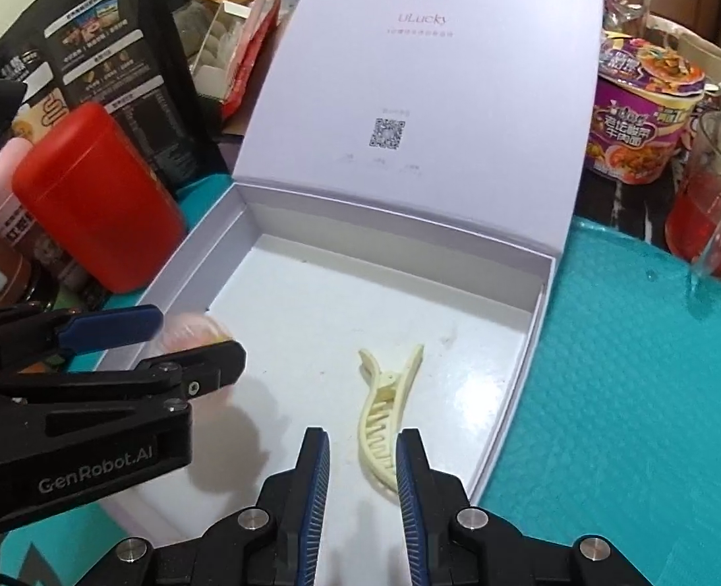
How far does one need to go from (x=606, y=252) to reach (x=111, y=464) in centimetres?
29.0

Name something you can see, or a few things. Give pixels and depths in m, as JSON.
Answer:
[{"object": "cream hair clip", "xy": [383, 411], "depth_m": 0.204}]

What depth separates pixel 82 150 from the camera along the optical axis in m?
0.230

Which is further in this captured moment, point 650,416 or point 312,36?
point 312,36

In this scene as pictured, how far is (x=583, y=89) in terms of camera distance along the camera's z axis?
7.10 inches

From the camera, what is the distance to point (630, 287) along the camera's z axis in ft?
0.736

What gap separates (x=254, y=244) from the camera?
1.026ft

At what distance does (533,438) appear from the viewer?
0.640ft

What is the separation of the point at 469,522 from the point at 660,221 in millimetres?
324

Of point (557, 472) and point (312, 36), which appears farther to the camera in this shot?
point (312, 36)

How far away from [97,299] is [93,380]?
30.0 cm

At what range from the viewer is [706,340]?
191 mm

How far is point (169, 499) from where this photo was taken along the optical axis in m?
0.209

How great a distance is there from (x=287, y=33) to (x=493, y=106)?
17.1cm

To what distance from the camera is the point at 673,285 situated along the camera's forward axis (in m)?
0.216

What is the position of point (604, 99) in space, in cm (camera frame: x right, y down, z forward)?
(18.5, -15.4, 24.7)

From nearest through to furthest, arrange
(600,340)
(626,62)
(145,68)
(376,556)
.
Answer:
(376,556), (600,340), (626,62), (145,68)

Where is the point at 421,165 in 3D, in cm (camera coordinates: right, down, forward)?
(3.4, -7.2, 21.9)
